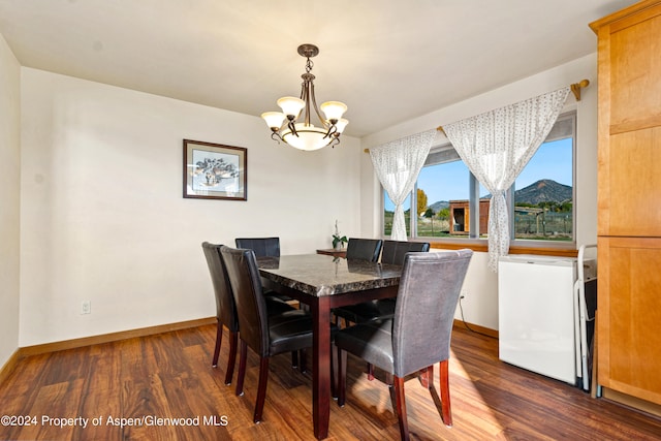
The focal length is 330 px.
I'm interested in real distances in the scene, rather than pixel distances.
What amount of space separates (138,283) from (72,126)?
1554mm

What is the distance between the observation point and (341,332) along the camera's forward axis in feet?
6.11

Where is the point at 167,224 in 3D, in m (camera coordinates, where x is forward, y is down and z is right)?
(3.39, 0.04, -1.69)

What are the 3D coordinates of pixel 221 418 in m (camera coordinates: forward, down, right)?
(1.80, 1.10, -0.60)

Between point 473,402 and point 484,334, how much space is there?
4.61 feet

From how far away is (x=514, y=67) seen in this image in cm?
271

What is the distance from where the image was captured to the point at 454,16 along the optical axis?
2049mm

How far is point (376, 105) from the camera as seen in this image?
3.57 m

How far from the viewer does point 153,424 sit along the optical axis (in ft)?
5.76

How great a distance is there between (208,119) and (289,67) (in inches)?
55.0

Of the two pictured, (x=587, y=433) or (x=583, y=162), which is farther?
(x=583, y=162)

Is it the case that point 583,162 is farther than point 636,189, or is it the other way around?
point 583,162

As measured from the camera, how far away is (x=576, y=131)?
2.62 m

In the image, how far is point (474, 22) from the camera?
6.92 feet

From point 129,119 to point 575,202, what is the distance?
407cm

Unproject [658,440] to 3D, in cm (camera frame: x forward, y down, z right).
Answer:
(161, 109, 162)

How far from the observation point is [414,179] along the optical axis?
12.8 ft

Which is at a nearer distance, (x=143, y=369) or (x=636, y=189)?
(x=636, y=189)

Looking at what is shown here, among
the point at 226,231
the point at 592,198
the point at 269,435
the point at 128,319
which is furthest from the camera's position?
the point at 226,231

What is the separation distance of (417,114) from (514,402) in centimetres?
300

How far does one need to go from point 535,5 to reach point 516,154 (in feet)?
4.05

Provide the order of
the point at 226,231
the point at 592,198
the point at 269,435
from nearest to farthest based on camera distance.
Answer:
the point at 269,435 → the point at 592,198 → the point at 226,231

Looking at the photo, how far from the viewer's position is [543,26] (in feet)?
7.07
